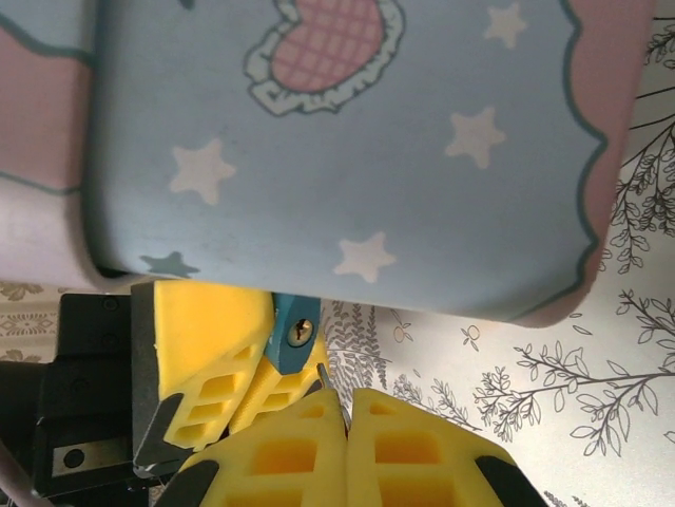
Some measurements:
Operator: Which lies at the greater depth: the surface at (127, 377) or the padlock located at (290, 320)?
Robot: The surface at (127, 377).
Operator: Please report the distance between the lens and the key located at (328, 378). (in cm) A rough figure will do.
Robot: 14 centimeters.
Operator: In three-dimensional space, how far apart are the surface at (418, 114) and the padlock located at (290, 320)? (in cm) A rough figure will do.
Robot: 7 centimeters.
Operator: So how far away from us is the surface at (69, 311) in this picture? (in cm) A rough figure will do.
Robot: 15 centimeters.
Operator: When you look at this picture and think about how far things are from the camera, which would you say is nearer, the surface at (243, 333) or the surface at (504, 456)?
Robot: The surface at (504, 456).
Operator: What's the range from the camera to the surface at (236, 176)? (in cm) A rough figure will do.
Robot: 5 centimeters.
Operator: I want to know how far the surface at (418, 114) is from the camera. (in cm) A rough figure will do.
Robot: 5 centimeters.
